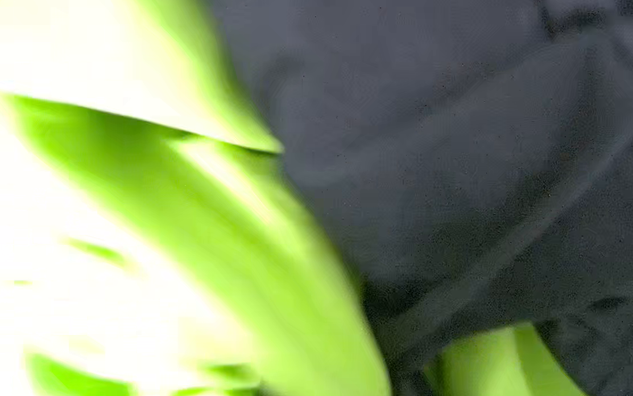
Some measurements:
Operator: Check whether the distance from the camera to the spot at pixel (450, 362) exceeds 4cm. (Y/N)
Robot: Y
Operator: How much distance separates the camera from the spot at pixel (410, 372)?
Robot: Approx. 8.5cm
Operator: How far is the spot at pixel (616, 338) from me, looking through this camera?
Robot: Approx. 8.1cm
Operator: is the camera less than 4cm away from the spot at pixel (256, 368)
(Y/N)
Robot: N
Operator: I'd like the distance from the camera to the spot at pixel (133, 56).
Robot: Approx. 6.7cm
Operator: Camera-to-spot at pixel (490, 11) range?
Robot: Approx. 6.6cm
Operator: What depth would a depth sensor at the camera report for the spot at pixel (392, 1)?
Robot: Approx. 6.5cm
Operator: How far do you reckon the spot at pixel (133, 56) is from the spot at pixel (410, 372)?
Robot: Approx. 8.0cm
